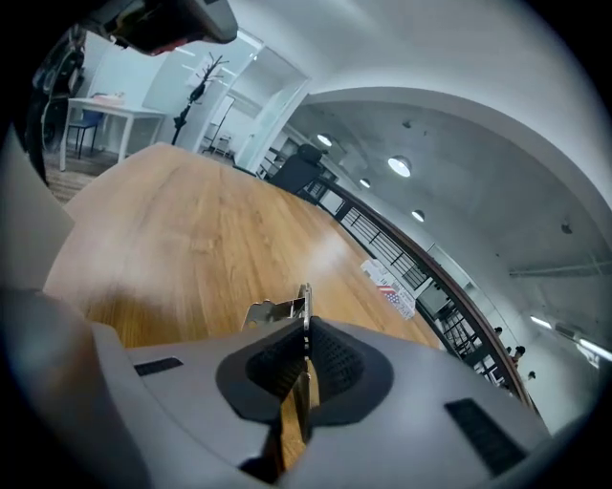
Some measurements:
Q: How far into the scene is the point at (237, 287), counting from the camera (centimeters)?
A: 17.5 cm
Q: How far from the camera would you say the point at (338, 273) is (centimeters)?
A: 38.8 cm
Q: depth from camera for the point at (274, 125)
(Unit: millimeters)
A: 2128 mm
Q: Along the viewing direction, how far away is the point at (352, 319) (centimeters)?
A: 26.7 cm
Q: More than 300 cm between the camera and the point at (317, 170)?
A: No
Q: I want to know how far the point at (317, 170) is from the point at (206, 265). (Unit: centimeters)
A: 118.8 cm
